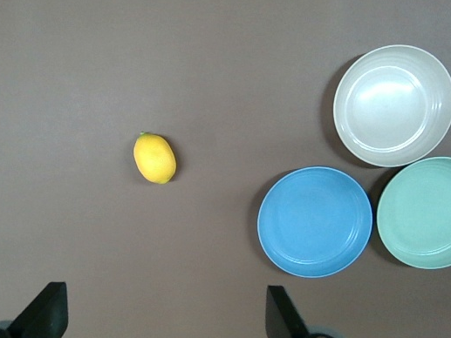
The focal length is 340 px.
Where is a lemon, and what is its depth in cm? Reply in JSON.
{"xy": [153, 155], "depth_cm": 54.0}
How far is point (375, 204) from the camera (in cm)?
59.9
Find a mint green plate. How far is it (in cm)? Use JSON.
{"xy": [421, 207], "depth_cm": 58.7}
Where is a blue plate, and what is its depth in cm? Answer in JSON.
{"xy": [314, 219], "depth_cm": 60.1}
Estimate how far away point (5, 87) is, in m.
0.588
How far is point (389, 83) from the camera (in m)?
0.561
